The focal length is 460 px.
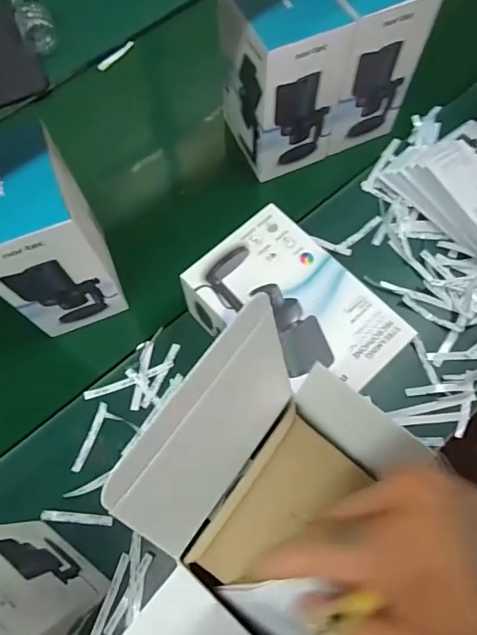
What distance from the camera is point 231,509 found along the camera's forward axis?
335 millimetres

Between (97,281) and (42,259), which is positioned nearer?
(42,259)

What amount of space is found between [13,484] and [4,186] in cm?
36.7

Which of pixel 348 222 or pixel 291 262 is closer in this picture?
pixel 291 262

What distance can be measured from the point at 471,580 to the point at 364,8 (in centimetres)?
58.2

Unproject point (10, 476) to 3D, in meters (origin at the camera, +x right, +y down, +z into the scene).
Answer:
(-0.288, 0.200, 0.574)

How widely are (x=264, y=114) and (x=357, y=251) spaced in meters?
0.23

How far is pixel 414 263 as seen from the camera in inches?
26.29

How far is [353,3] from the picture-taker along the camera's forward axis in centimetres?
53.7

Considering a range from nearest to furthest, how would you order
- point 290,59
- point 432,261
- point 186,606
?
point 186,606 < point 290,59 < point 432,261

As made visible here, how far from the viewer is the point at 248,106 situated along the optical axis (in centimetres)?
63.7

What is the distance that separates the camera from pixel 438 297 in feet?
2.13

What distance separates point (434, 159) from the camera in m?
0.66

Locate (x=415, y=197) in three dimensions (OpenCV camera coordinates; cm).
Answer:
(26.1, -17.9, 68.7)

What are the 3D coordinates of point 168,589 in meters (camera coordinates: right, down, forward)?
(-0.045, 0.174, 0.295)

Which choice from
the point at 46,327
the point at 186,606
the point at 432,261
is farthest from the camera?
the point at 432,261

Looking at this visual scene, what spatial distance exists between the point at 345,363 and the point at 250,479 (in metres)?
0.19

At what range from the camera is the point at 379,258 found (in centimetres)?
67.6

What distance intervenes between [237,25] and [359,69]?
0.17 meters

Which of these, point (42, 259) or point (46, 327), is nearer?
point (42, 259)

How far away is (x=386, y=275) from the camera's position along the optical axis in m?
0.67

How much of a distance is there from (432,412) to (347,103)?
438 mm

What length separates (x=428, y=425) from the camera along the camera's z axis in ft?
1.93
